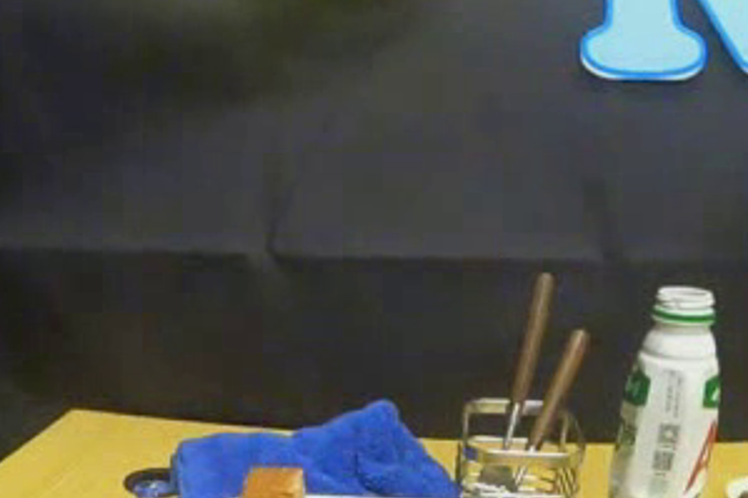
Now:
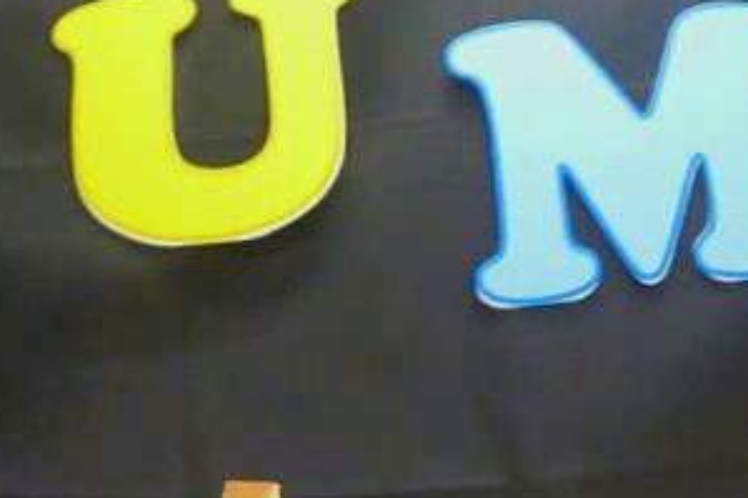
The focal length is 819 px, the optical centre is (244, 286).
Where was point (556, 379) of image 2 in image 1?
[656, 157]
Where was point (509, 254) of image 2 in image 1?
[615, 26]
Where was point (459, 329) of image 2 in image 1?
[559, 96]
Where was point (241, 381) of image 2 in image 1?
[333, 137]
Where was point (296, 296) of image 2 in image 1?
[392, 52]
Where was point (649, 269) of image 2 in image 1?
out of view
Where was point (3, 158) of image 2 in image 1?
out of view
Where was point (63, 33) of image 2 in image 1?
out of view
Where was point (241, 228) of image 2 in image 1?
out of view
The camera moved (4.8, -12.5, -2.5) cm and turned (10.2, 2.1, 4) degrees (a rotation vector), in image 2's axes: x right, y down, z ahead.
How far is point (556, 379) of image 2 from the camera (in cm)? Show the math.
Same point in image 1: (656, 157)
Lens distortion: too large to triangulate
Depth: about 67.5 cm
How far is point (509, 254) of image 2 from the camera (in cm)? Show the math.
Same point in image 1: (615, 26)
Lens distortion: too large to triangulate
Depth: about 69.0 cm
